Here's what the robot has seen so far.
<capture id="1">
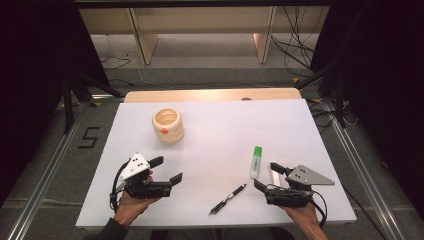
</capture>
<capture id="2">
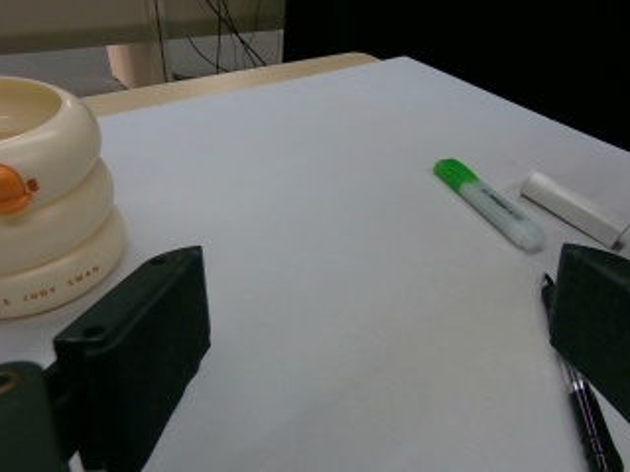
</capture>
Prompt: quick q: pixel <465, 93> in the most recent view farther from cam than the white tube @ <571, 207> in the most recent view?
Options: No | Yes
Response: Yes

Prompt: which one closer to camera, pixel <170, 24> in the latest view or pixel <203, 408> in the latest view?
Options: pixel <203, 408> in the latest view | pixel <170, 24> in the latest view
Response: pixel <203, 408> in the latest view

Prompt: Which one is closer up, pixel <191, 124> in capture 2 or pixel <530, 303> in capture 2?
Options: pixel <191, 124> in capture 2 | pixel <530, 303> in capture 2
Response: pixel <530, 303> in capture 2

